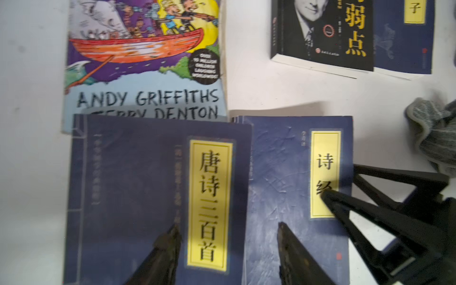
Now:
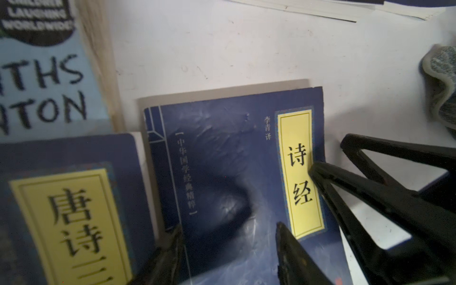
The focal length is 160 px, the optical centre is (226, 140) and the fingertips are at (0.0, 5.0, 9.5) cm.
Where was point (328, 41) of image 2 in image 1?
[337, 89]
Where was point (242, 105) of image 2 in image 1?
[288, 122]
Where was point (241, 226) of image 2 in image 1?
[277, 196]
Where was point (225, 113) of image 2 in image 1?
[277, 125]
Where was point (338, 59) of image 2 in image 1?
[343, 101]
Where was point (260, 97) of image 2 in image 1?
[300, 118]
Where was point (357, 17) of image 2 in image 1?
[358, 76]
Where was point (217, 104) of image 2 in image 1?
[274, 119]
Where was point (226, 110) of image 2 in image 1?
[278, 123]
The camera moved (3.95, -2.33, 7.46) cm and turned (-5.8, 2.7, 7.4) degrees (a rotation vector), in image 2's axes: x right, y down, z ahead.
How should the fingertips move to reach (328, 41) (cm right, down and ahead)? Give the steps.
Same point in image 1: (337, 89)
Lens distortion: small, but non-square pixels can throw off triangulation
Depth ≈ 14.4 cm
Right of the camera ≈ 9.2 cm
Down from the camera ≈ -8.4 cm
Offset = (right, down, depth) - fingertips = (9.2, -8.4, 14.4) - (0.0, 5.0, 9.5) = (9.2, -13.4, 4.9) cm
Between the fingers? no
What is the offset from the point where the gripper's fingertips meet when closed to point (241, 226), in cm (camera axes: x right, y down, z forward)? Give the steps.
Same point in image 1: (277, 196)
Lens distortion: small
Without the rotation = (277, 196) rotated by (5.8, -2.7, -7.4) degrees = (273, 172)
Disparity in y = 172 - 226 = -54 px
Pixels from centre = 172 - 140 = 32 px
Depth = (focal length * move down - pixels from centre * move ahead) / disparity = (160 * (-2.33) - 32 * 7.46) / (-54) = (-372.8 - 238.72) / (-54) = -611.52 / (-54) = 11.3 cm
Right of the camera ≈ 1.0 cm
Down from the camera ≈ 5.7 cm
Offset = (right, down, depth) - fingertips = (1.0, 5.7, 11.3) - (0.0, 5.0, 9.5) = (1.0, 0.7, 1.8) cm
Between the fingers? maybe
